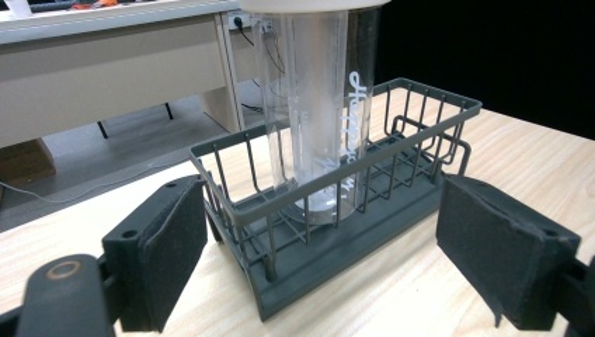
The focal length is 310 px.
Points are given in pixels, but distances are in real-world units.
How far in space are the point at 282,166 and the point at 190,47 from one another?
1.506m

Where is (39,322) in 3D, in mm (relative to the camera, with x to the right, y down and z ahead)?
(-40, 24, 47)

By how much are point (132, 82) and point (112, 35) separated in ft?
0.687

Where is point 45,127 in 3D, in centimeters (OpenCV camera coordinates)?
(-110.2, -18.2, 132.0)

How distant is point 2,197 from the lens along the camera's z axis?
4.828ft

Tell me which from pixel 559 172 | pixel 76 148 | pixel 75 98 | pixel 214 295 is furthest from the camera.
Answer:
pixel 76 148

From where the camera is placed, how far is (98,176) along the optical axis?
5.239 feet

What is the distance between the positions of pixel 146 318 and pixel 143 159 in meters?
1.854

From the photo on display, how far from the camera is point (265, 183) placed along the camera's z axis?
365mm

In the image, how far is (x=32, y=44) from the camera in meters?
1.166

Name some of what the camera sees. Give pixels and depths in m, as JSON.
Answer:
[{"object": "tumbler", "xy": [316, 106], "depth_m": 0.179}]

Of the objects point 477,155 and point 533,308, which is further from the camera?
point 477,155

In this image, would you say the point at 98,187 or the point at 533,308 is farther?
the point at 98,187

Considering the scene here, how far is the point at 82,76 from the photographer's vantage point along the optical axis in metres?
1.302

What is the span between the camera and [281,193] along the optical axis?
21.7cm

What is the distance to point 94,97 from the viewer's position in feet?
4.491

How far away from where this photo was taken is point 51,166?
5.417ft

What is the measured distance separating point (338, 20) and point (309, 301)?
19.8 centimetres
